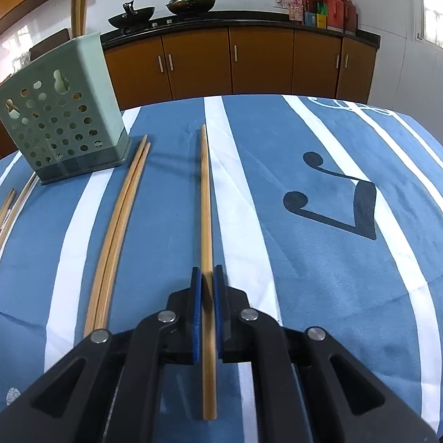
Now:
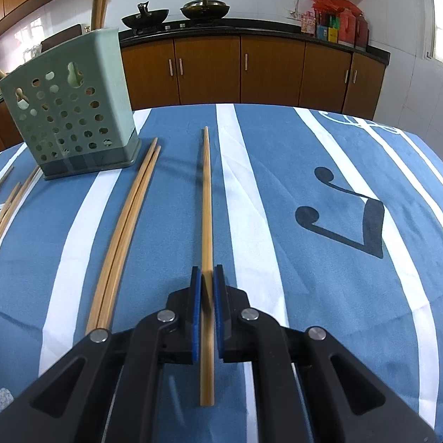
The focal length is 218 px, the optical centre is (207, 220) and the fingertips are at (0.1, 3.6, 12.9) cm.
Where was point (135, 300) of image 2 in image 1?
[132, 297]
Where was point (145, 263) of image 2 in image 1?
[139, 259]
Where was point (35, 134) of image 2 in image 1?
[28, 142]
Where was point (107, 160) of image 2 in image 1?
[100, 161]
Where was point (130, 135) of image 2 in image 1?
[119, 134]
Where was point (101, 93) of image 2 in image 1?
[88, 97]
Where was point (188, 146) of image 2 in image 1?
[177, 140]
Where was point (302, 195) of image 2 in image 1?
[290, 181]
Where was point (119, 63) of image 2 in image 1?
[103, 67]
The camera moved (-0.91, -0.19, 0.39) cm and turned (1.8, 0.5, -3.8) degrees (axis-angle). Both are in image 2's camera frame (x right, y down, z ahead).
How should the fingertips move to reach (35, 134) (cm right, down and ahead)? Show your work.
Match in image 1: (28, 142)
Lens distortion: too large to triangulate
Estimated depth ≈ 16.5 cm
Right of the camera ≈ -18.4 cm
Down from the camera ≈ -9.3 cm
From the fingertips = (right, down, depth) − fingertips = (-18.4, -9.3, 16.5) − (0.1, 3.6, 12.9) = (-18.5, -12.9, 3.6) cm
Is that point where the fingertips would close? no
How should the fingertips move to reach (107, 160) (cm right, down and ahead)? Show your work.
Match in image 1: (100, 161)
Lens distortion: too large to triangulate
Estimated depth ≈ 20.5 cm
Right of the camera ≈ -10.4 cm
Down from the camera ≈ -6.3 cm
From the fingertips = (right, down, depth) − fingertips = (-10.4, -6.3, 20.5) − (0.1, 3.6, 12.9) = (-10.5, -9.9, 7.6) cm
Is that point where the fingertips would close? no
